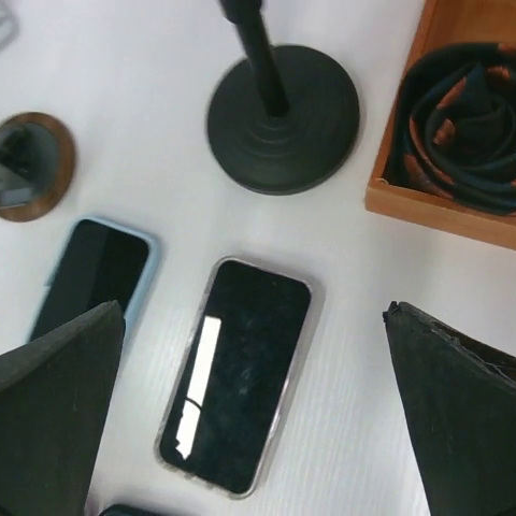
Could the fingertips reach the round wood-based stand located at (51, 174) only by traveling more than 20 centimetres in a straight line?
Yes

Relative to the black phone stand located at (285, 102), is the gripper on the left side?
Yes

Does a forward move of 8 centimetres leave the gripper's fingertips short of the black phone stand located at (285, 102)?
Yes

